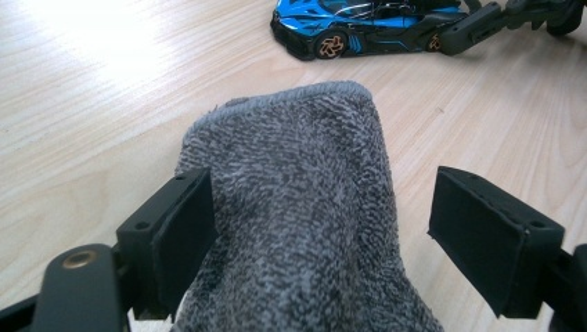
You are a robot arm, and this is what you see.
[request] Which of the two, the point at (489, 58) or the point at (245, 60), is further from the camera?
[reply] the point at (489, 58)
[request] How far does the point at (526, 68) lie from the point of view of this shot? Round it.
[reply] 24 cm
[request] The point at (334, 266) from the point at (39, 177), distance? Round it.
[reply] 14 cm
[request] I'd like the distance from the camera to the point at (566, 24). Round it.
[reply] 26 cm
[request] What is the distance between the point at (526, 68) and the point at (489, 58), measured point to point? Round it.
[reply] 3 cm
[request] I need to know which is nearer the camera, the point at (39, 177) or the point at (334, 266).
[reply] the point at (334, 266)
